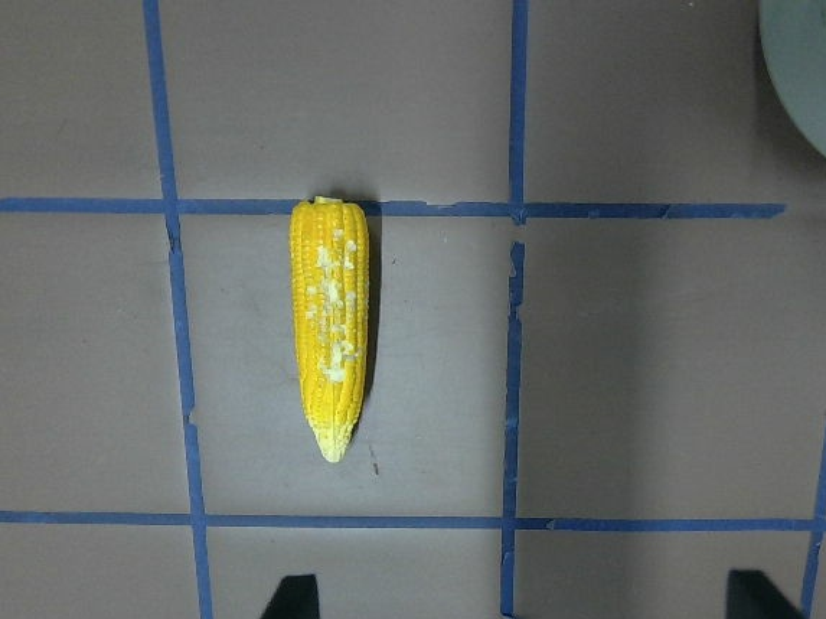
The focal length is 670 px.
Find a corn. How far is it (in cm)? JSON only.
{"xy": [327, 238], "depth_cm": 42.3}
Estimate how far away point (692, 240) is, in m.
0.47
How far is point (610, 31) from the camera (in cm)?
43.6
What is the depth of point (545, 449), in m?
0.51
